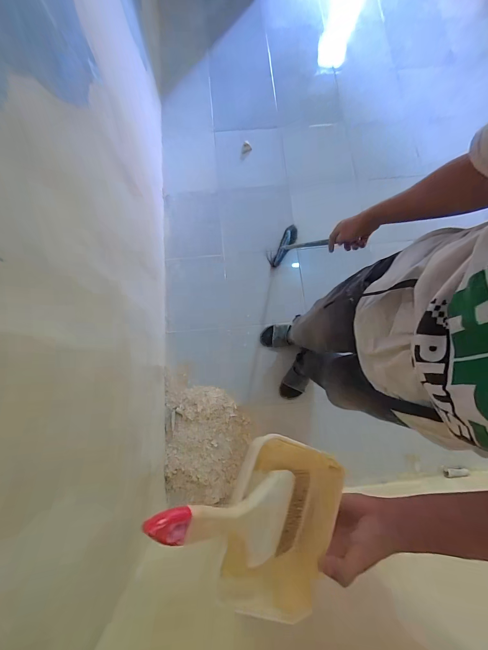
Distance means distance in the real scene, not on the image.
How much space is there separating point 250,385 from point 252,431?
0.208 m

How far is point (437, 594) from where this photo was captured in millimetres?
599

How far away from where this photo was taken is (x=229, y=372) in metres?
1.256

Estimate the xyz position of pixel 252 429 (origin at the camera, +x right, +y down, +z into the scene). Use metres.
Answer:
(0.042, 0.492, 1.231)

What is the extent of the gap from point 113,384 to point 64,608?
2.053 ft

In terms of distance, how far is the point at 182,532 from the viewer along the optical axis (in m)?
0.219

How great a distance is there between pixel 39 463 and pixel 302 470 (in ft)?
2.972

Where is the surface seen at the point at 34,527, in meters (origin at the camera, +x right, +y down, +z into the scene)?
(-0.567, 0.547, 0.709)

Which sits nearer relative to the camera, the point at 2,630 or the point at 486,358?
the point at 486,358

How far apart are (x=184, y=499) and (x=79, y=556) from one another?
0.473m

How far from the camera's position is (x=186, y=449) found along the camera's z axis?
117.1 centimetres

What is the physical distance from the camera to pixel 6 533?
0.672m

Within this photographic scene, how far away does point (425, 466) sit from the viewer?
120.6cm

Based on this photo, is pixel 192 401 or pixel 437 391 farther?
pixel 192 401

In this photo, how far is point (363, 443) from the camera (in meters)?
1.248

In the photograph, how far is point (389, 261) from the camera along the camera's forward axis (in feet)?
1.526

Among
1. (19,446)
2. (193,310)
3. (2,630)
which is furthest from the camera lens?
(193,310)

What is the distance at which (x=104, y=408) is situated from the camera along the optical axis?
1.022 m

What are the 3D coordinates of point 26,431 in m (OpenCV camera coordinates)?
(-0.698, 0.344, 0.844)

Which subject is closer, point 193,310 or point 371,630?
point 371,630

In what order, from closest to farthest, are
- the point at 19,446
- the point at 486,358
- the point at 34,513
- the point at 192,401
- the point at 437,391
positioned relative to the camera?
the point at 486,358 < the point at 437,391 < the point at 34,513 < the point at 19,446 < the point at 192,401

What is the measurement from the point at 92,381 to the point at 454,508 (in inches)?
42.70

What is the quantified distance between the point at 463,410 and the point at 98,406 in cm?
110.0
